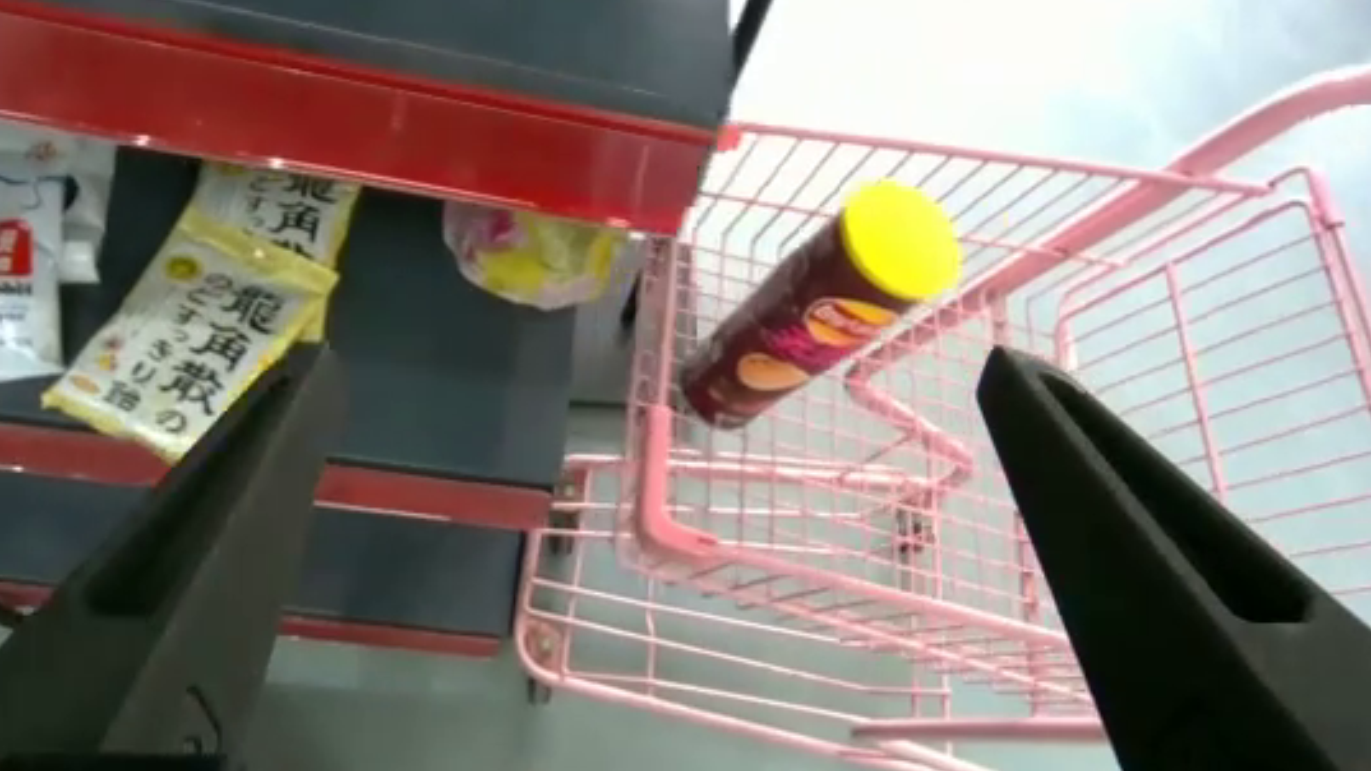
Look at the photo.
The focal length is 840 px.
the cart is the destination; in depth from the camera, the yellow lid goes farther
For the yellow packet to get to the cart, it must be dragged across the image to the right.
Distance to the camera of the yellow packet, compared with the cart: closer.
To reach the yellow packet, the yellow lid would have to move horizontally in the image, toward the left.
